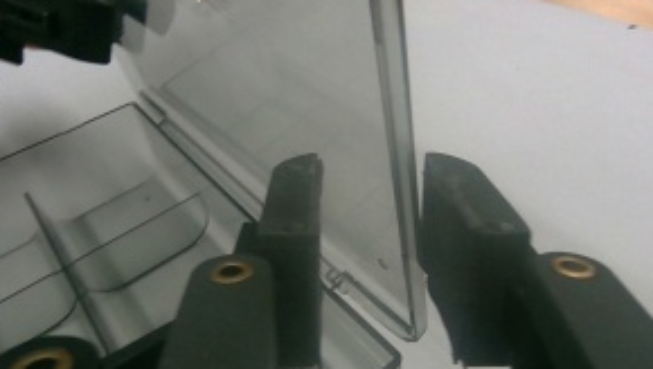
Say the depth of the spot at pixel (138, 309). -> Approx. 7.7 in.
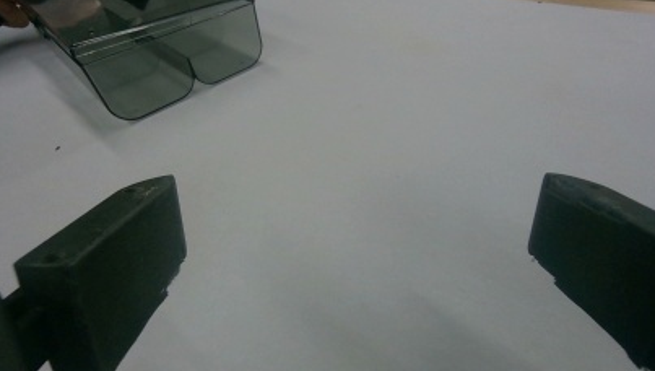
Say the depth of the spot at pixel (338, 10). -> Approx. 14.2 in.
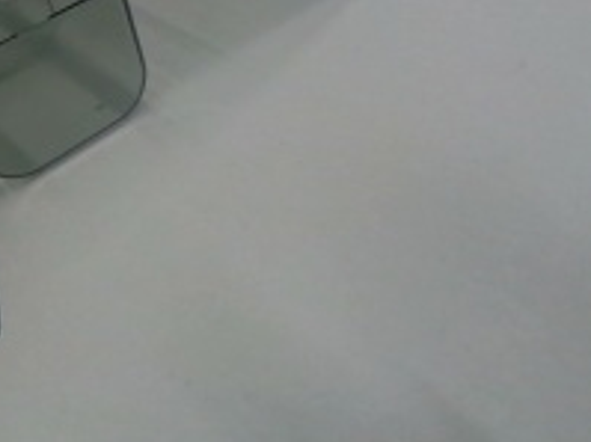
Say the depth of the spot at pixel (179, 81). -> Approx. 8.8 in.
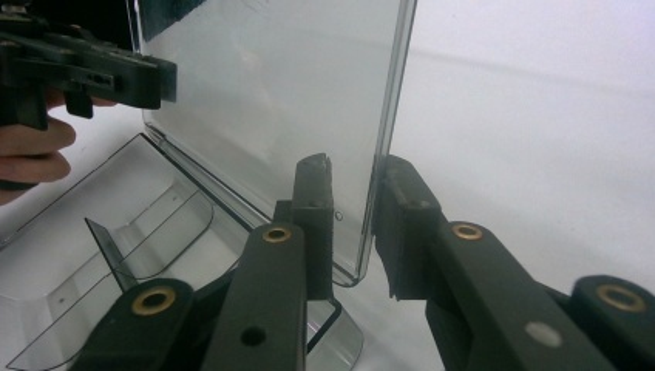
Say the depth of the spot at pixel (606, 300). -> Approx. 2.1 in.
